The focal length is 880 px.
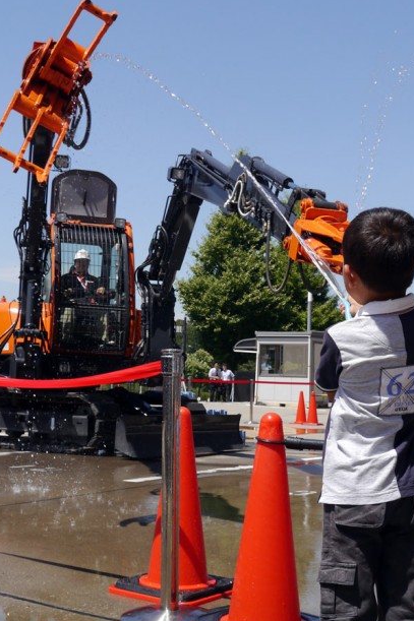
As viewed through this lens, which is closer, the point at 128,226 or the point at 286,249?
the point at 286,249

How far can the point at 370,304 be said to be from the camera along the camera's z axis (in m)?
2.92

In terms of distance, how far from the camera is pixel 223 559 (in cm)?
575

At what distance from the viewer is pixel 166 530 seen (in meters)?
4.33

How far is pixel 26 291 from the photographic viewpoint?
12129 mm

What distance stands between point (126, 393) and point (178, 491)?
8219 millimetres

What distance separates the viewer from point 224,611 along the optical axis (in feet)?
14.0

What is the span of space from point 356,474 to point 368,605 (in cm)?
42

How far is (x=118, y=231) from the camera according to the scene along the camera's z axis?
1226 cm

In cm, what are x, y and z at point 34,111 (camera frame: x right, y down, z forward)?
(-214, -247, 1086)

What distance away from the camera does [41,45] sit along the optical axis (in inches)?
436

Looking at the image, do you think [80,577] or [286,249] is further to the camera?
[286,249]

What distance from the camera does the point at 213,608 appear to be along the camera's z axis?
4565mm

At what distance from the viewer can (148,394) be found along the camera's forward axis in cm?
1301

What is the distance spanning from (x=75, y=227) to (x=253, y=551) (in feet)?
28.0

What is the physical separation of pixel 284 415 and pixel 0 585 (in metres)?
21.3

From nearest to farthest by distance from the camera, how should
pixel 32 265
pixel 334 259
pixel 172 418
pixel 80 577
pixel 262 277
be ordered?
pixel 172 418 < pixel 80 577 < pixel 334 259 < pixel 32 265 < pixel 262 277

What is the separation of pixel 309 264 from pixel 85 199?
3.80 metres

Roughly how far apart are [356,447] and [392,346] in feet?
1.16

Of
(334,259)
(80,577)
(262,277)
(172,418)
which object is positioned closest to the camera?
(172,418)

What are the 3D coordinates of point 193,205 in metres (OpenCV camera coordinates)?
(-0.19, -1.51, 12.61)

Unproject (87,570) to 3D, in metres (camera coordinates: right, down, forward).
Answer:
(-0.72, 1.59, 5.35)

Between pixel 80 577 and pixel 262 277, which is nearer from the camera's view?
pixel 80 577
